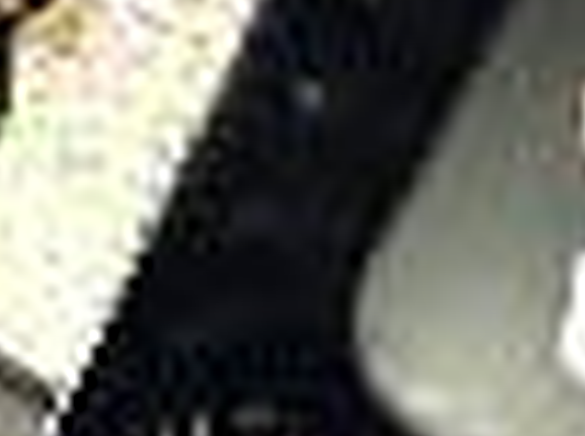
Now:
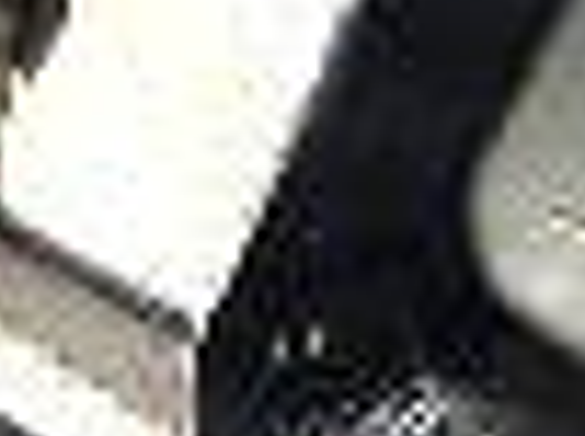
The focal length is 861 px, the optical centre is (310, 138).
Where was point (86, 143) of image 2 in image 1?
[17, 244]
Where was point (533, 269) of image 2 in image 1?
[413, 380]
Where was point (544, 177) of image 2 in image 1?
[424, 294]
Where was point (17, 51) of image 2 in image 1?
out of view
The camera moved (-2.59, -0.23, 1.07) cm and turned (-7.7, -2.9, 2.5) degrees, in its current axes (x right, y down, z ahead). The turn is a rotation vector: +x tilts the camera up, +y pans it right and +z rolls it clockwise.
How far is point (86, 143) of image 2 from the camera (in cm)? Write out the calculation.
Match in image 1: (17, 244)
Lens distortion: too large to triangulate
Depth: about 87.5 cm
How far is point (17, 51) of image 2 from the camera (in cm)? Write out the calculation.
Match in image 1: out of view, so can't triangulate
Depth: about 93.3 cm
